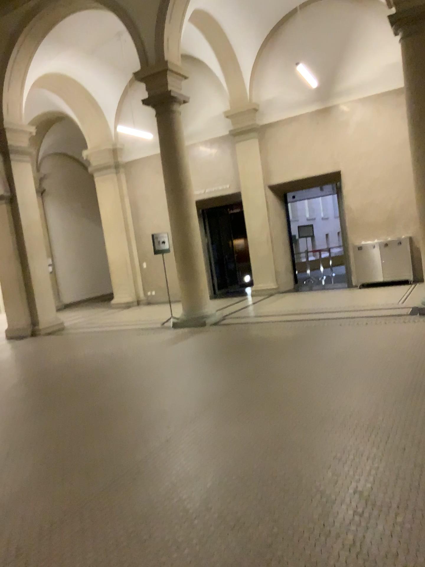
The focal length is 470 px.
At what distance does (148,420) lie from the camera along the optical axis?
399 centimetres

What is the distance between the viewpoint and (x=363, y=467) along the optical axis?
278cm

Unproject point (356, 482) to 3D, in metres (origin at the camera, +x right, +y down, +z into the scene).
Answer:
(0.80, 1.14, 2.62)

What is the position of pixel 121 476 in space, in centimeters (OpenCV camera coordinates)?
(-58, 129, 307)

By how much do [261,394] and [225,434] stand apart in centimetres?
85

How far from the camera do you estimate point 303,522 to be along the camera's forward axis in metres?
2.32

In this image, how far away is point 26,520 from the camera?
2.70 meters

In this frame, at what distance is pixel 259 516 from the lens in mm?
2430

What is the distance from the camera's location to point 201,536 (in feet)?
7.66

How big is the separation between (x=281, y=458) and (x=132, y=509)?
3.17 ft

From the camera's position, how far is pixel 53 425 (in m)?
4.22

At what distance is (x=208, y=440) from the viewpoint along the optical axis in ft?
11.3

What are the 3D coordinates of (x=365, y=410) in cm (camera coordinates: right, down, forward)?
(117, 101, 360)

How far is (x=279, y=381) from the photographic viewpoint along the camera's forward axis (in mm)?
4582
